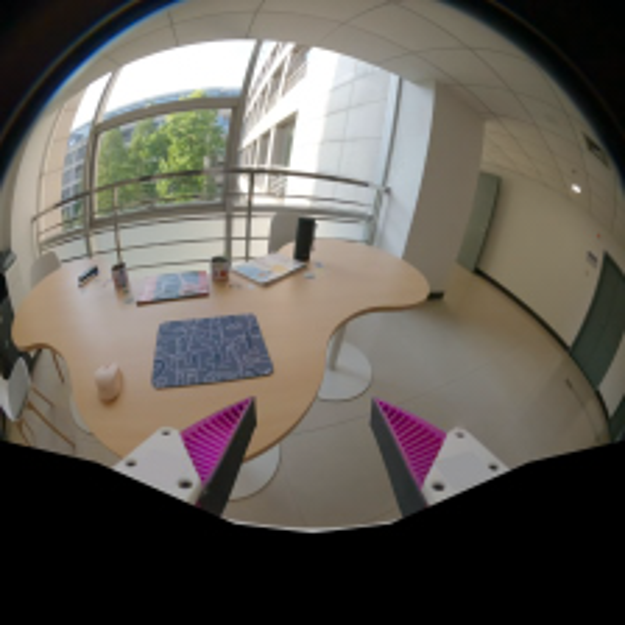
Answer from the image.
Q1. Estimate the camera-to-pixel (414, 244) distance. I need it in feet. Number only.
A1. 7

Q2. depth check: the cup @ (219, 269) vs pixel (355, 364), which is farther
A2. pixel (355, 364)

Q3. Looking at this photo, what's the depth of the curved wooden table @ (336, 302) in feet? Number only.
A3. 3

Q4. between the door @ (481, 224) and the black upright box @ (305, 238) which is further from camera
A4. door

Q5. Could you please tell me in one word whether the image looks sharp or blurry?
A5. Blurry

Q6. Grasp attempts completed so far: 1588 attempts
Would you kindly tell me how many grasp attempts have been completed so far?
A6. 1588 attempts

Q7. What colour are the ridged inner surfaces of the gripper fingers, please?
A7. The ridged inner surfaces are magenta.

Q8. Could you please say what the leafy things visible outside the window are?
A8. They are trees.

